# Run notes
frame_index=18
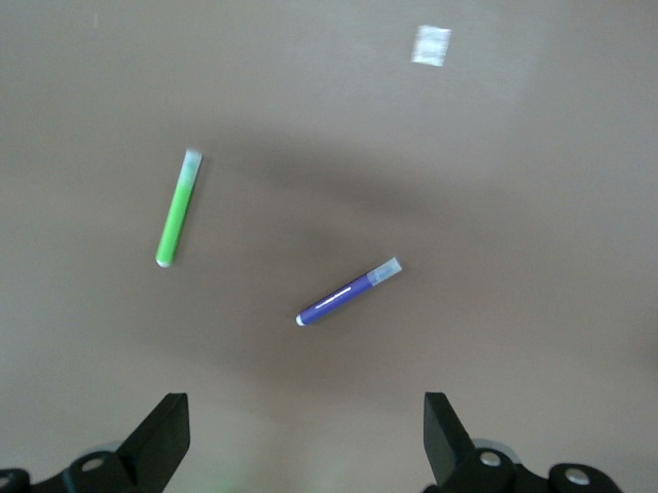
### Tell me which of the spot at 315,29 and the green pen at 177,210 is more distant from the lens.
the green pen at 177,210

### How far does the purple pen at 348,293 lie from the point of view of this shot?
42.2 cm

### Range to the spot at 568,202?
39.4 cm

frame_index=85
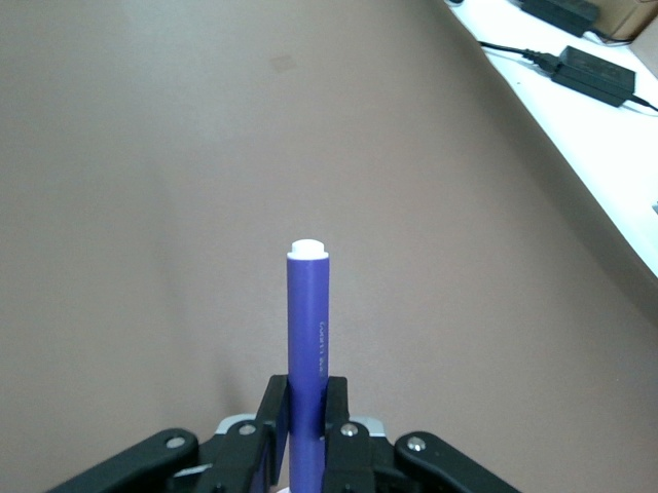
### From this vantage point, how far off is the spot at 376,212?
40.5 cm

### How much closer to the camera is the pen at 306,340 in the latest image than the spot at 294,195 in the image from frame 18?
27.0 cm

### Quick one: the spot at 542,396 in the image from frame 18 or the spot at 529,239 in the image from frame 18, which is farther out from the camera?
the spot at 542,396 in the image from frame 18

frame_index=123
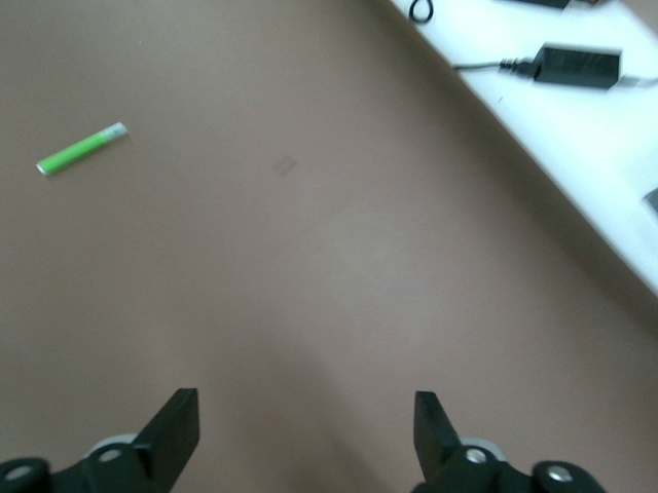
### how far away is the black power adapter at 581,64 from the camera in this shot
54.2 cm

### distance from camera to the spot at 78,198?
56.5 cm

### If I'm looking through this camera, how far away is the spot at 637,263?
51.4 cm

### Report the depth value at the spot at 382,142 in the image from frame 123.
55.3 cm

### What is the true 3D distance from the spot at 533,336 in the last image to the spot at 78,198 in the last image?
64.7 cm

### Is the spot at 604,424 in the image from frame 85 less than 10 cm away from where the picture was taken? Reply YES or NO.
NO

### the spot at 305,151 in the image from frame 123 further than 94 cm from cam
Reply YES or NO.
NO

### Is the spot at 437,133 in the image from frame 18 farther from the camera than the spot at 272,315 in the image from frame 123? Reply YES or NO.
NO

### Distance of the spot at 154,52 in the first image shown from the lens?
37.4 cm

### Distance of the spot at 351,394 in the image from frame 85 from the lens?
33.1 cm

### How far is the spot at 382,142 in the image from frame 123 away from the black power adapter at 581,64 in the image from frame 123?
29.2 cm

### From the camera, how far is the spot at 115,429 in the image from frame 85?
29.5 cm

